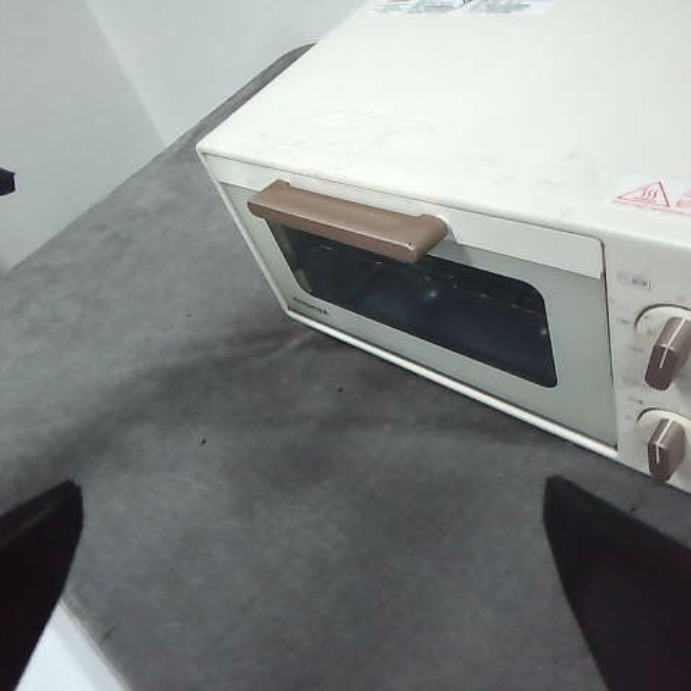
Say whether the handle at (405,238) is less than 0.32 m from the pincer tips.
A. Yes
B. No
A
